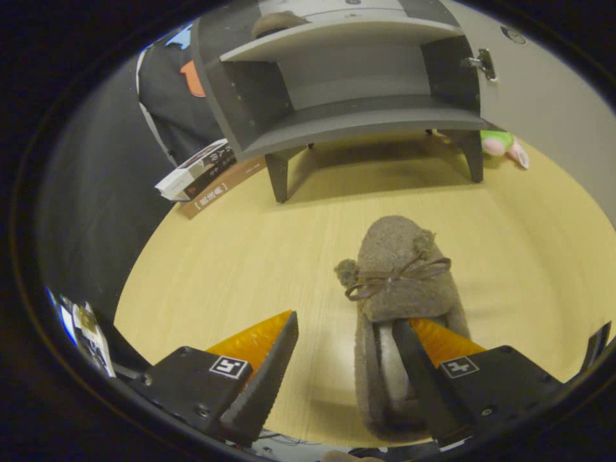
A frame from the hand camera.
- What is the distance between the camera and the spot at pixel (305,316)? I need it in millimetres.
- That's 207 mm.
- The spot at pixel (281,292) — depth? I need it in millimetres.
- Its depth is about 241 mm.
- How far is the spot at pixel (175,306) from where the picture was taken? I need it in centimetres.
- 28.3 cm from the camera.
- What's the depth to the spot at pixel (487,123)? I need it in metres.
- Roughly 0.160 m.
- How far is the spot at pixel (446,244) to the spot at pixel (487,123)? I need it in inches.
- Around 7.9 in.
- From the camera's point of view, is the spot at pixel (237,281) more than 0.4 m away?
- No
